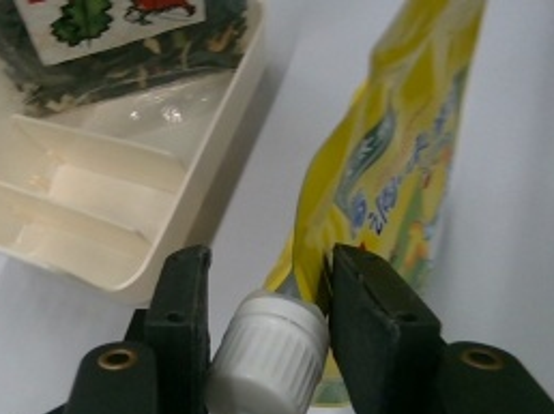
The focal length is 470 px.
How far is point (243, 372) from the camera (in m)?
0.082
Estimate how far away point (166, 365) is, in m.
0.078
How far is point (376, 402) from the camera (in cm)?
7.7
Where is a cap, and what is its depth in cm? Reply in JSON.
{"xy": [269, 359], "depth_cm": 8.4}
